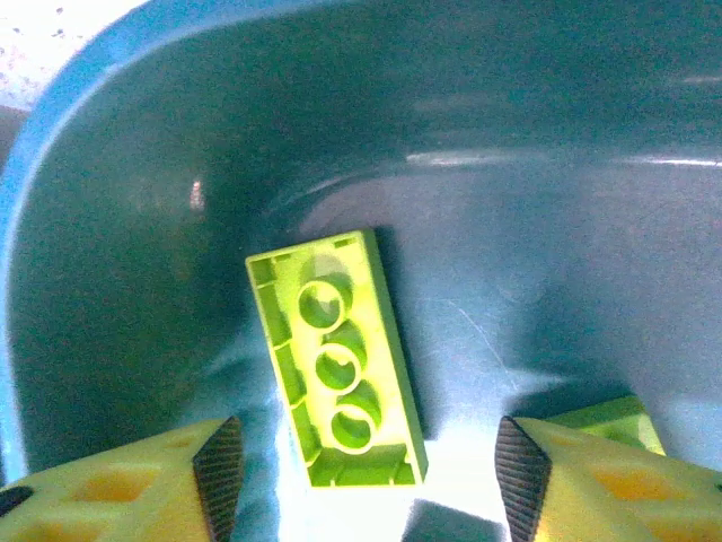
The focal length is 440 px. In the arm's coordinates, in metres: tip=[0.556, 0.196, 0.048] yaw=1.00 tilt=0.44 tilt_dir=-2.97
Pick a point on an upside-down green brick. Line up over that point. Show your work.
Upside-down green brick: pixel (335, 361)
Going straight down, the gripper lands at: (390, 404)
Gap right in the image ≈ -0.015 m
Gap up in the image ≈ 0.010 m
Image right, in the arm's axes = (cos(yaw), sin(yaw)) = (cos(1.00), sin(1.00)) = (0.540, 0.841)
Image up, in the arm's axes = (-sin(yaw), cos(yaw)) = (-0.841, 0.540)
Move = gap right × image right + gap up × image up = -0.015 × (0.540, 0.841) + 0.010 × (-0.841, 0.540) = (-0.017, -0.007) m
New position = tip + move = (0.556, 0.196) + (-0.017, -0.007) = (0.539, 0.189) m
Length of the move = √((-0.017)² + (-0.007)²) = 0.018 m
Lined up to begin with (within 0.02 m)? 0.018 < 0.02, so yes
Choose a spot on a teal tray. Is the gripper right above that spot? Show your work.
Teal tray: pixel (113, 248)
Going straight down, the gripper lands at: (390, 404)
Gap right in the image ≈ -0.041 m
Gap up in the image ≈ 0.041 m
Image right, in the arm's axes = (cos(yaw), sin(yaw)) = (cos(1.00), sin(1.00)) = (0.540, 0.841)
Image up, in the arm's axes = (-sin(yaw), cos(yaw)) = (-0.841, 0.540)
Move = gap right × image right + gap up × image up = -0.041 × (0.540, 0.841) + 0.041 × (-0.841, 0.540) = (-0.057, -0.012) m
New position = tip + move = (0.556, 0.196) + (-0.057, -0.012) = (0.499, 0.184) m
Length of the move = √((-0.057)² + (-0.012)²) = 0.058 m
Lined up (within 0.02 m)? 0.058 ≥ 0.02, so no
